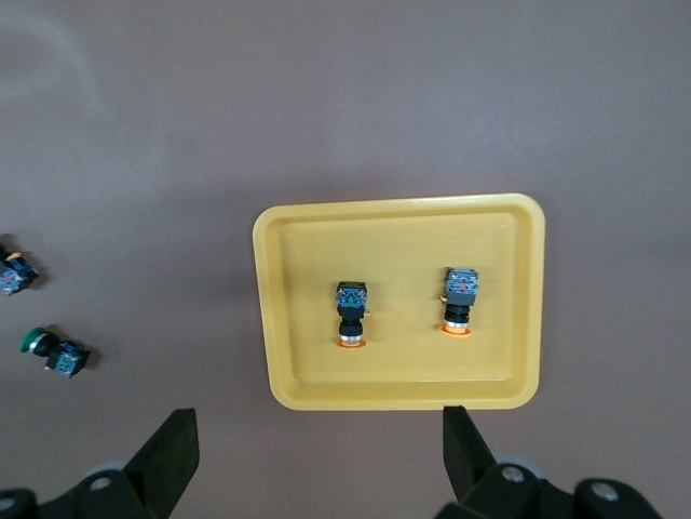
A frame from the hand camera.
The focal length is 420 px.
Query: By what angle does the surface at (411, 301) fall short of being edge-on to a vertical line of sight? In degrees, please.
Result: About 89°
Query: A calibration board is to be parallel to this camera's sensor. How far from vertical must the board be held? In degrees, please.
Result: About 76°
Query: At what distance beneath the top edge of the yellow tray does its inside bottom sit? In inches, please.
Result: About 1 inch
